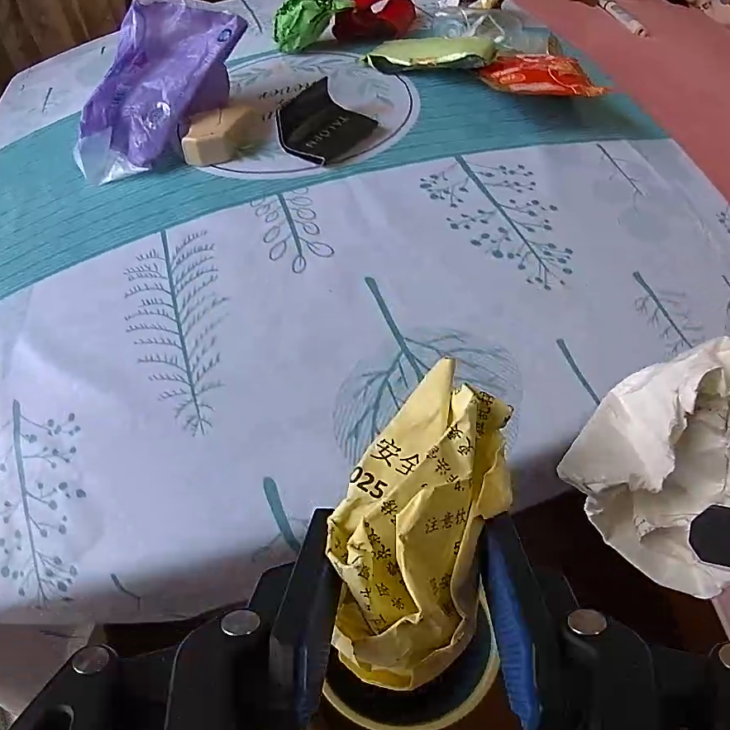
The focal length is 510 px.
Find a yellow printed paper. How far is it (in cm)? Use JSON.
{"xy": [422, 494], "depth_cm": 10.3}
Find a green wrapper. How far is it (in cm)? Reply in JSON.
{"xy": [302, 16], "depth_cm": 35.3}
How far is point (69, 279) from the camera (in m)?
0.270
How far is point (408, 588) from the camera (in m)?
0.099
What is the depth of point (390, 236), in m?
0.295
